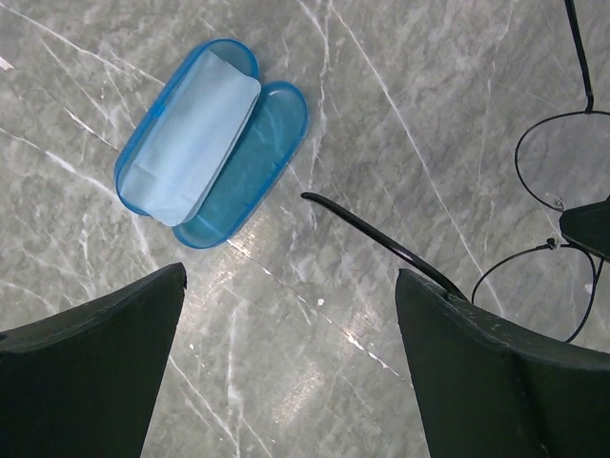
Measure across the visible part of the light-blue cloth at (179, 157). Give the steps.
Actual span ~ 14.2 cm
Opposite edges: (146, 212), (235, 68)
Span in pixels = sqrt((235 - 146)**2 + (212 - 68)**2) = 169 px
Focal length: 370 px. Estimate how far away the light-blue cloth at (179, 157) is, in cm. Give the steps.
Distance = focal length * actual span / span in pixels = 370 * 14.2 / 169 = 31.1 cm
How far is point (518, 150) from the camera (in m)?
0.327
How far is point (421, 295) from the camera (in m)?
0.117
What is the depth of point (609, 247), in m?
0.176
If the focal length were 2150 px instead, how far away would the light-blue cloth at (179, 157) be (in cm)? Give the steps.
Distance = focal length * actual span / span in pixels = 2150 * 14.2 / 169 = 180.7 cm
